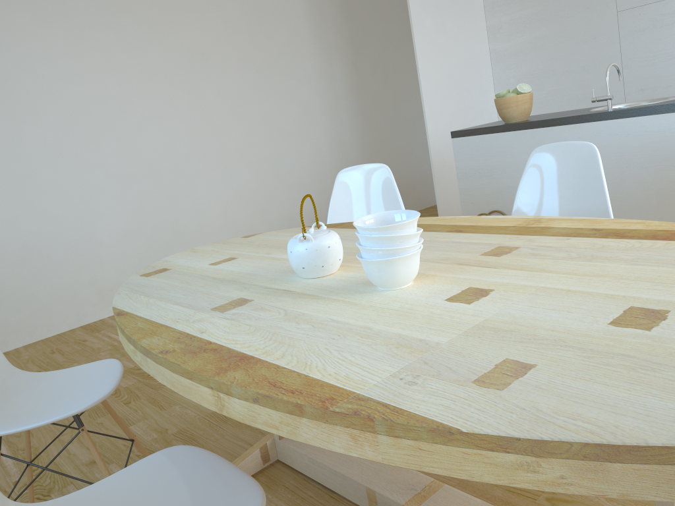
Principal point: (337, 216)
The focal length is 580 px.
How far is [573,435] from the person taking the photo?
2.13ft

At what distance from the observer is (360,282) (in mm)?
1401

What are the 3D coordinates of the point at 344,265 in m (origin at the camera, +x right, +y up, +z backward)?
(0.02, -0.14, -1.59)

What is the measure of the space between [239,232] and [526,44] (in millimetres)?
2870

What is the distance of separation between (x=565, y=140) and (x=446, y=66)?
2036mm

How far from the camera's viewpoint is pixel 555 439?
2.12ft

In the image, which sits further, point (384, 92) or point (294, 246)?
point (384, 92)

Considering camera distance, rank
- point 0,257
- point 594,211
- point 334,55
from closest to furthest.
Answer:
1. point 594,211
2. point 0,257
3. point 334,55

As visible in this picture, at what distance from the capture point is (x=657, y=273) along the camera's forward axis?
3.65 feet

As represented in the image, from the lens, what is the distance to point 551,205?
2.18m

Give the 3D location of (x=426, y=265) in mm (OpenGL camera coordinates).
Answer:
(220, -123, -1446)

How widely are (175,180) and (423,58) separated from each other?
2.17m

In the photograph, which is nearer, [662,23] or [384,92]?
[662,23]

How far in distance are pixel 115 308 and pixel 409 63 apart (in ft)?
17.7

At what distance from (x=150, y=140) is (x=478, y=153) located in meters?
2.57

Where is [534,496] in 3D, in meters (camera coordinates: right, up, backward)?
(0.55, -0.78, -1.63)

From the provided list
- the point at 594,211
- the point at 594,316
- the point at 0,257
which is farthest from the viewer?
the point at 0,257

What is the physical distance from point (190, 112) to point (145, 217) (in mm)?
927

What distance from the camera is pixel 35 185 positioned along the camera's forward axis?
3.98 meters

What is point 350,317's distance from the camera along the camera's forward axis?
1165 mm

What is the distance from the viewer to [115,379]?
1.76 m

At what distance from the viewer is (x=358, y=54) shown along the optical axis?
5910 mm

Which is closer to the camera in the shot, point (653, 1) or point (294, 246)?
point (294, 246)
